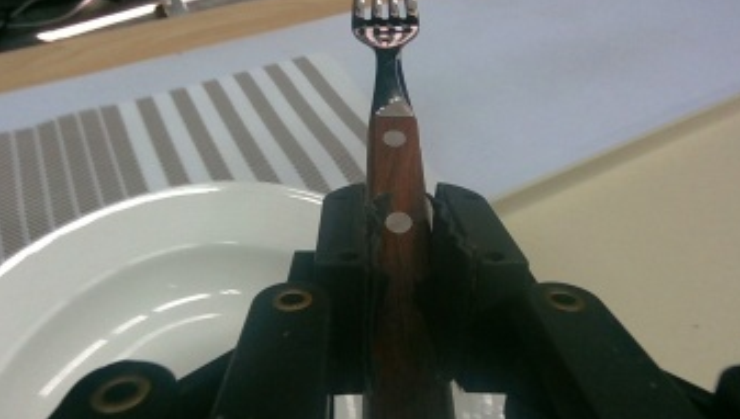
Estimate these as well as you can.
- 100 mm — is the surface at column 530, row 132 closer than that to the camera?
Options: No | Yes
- No
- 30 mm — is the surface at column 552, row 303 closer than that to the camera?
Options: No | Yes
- No
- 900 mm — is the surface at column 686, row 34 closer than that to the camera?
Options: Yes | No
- Yes
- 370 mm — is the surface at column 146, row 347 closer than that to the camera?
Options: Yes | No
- Yes
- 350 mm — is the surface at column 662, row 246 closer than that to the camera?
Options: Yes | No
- Yes
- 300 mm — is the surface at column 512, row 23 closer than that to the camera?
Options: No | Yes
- No
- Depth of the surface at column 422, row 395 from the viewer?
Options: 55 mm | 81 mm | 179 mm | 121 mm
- 81 mm
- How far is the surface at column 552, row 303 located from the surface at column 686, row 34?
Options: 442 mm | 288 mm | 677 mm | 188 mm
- 442 mm
